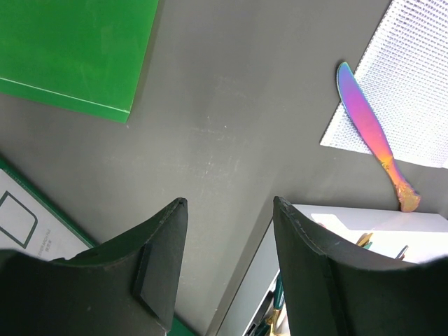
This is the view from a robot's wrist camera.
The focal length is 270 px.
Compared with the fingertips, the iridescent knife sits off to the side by 12cm to the right.
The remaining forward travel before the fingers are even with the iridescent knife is 10cm.
